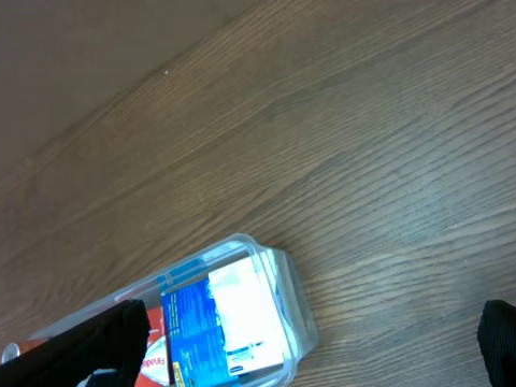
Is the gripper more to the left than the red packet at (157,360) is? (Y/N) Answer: N
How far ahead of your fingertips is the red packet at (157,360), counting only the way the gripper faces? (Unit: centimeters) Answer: 21.1 centimeters
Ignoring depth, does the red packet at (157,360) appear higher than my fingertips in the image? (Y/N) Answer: N
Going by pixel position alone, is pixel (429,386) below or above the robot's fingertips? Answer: below
